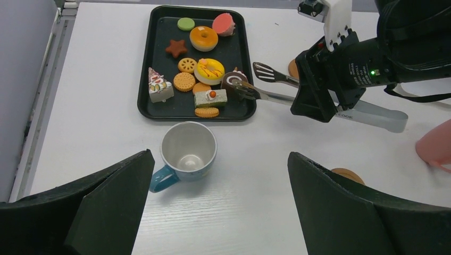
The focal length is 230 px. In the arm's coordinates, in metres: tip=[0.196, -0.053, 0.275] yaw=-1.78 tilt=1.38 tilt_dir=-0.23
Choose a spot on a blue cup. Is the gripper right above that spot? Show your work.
Blue cup: pixel (188, 147)
Going straight down, the gripper lands at: (207, 214)
Error right in the image ≈ -0.041 m
Error up in the image ≈ 0.106 m
Image right, in the arm's axes = (cos(yaw), sin(yaw)) = (cos(-1.78), sin(-1.78)) = (-0.208, -0.978)
Image up, in the arm's axes = (-sin(yaw), cos(yaw)) = (0.978, -0.208)
Move = error right × image right + error up × image up = -0.041 × (-0.208, -0.978) + 0.106 × (0.978, -0.208) = (0.112, 0.018) m
Goal = tip + move = (0.196, -0.053) + (0.112, 0.018) = (0.308, -0.035) m
Distance to move = √(0.112² + 0.018²) = 0.113 m
Lined up (within 0.02 m)? 0.113 ≥ 0.02, so no
